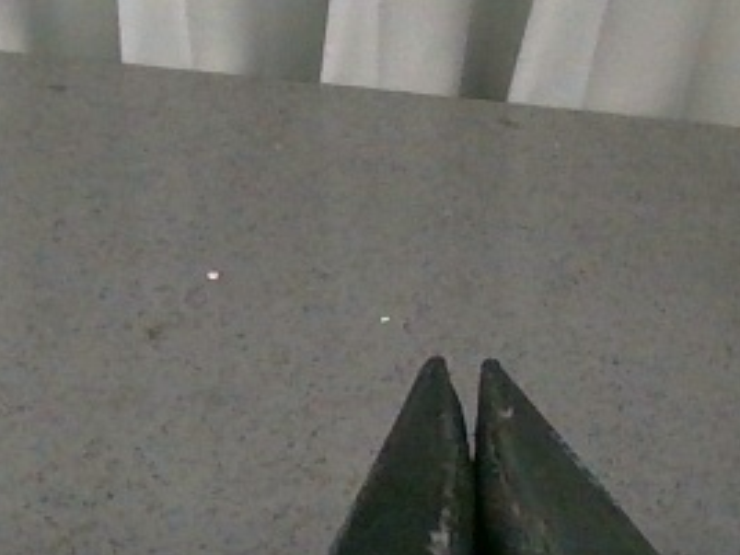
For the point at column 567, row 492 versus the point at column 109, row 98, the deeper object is the point at column 109, row 98.
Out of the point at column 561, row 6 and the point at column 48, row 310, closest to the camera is the point at column 48, row 310.
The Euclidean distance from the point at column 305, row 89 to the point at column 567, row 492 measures 24 in.
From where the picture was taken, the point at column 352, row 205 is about 23 in away.
